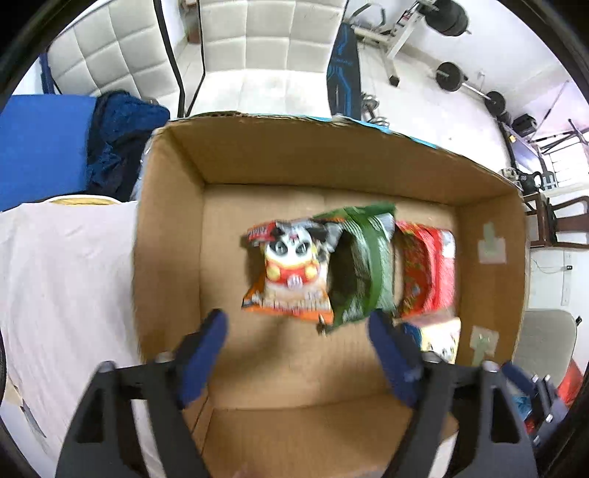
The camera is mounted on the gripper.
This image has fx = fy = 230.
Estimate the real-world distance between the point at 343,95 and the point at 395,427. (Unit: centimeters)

~118.6 cm

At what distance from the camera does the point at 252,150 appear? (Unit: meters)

Its depth is about 0.142 m.

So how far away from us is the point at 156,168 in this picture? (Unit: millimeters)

The camera is 105 mm from the point at 156,168.

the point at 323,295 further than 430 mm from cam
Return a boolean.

False

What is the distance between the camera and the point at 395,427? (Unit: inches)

That's 5.5 in.

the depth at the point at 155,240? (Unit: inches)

Roughly 4.5 in from the viewpoint.

